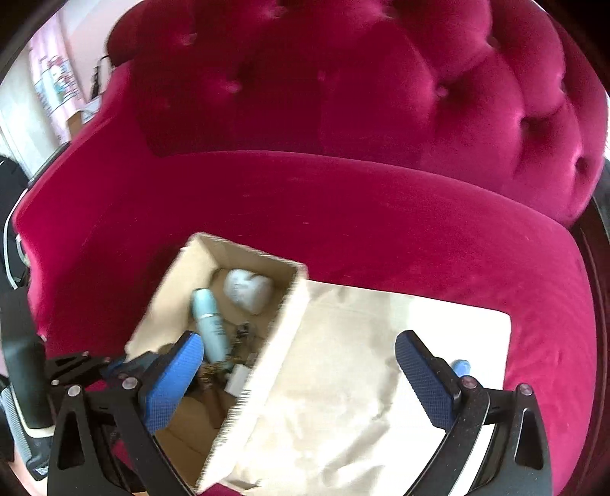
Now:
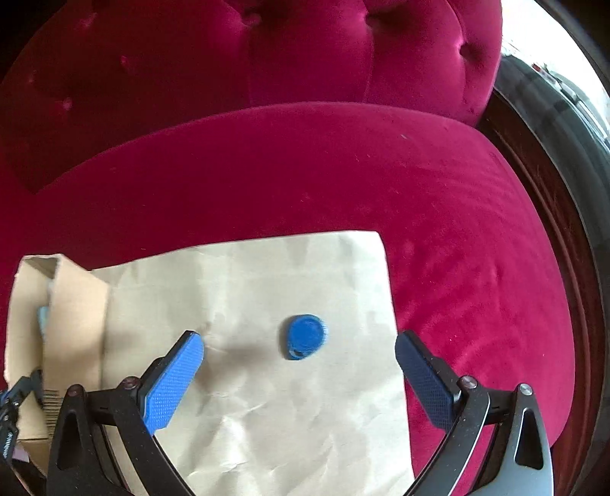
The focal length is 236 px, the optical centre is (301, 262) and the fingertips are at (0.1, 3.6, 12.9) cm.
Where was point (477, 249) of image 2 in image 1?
[552, 337]
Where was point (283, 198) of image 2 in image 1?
[458, 273]
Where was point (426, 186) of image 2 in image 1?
[536, 286]
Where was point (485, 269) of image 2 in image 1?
[553, 353]
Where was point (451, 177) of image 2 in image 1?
[551, 281]
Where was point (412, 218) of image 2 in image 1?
[525, 308]
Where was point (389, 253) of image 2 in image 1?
[511, 331]
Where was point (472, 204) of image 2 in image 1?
[558, 304]
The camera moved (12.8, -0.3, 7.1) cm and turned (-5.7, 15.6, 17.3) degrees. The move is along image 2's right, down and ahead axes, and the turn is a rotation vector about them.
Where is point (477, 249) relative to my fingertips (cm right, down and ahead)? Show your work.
Match in image 1: (552, 337)
Lens distortion: too large to triangulate
Depth by eye ≈ 18.8 cm
Right of the camera ≈ 17.8 cm
Down from the camera ≈ -1.3 cm
Offset = (right, down, depth) - fingertips = (17.8, -1.3, 18.8) - (0.1, 3.6, 12.9) = (17.7, -4.9, 5.9) cm
Would the fingertips close on that exact spot? no
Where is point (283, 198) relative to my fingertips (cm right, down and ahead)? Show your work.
Match in image 1: (458, 273)
Lens distortion: too large to triangulate
Depth by eye ≈ 20.6 cm
Right of the camera = (x - centre x) * depth / focal length = (283 - 301) * 20.6 / 236 = -1.6 cm
Down from the camera = (y - centre y) * depth / focal length = (198 - 262) * 20.6 / 236 = -5.6 cm
Offset = (right, down, depth) - fingertips = (-1.6, -5.6, 20.6) - (0.1, 3.6, 12.9) = (-1.7, -9.2, 7.7) cm
Would the fingertips close on that exact spot? no
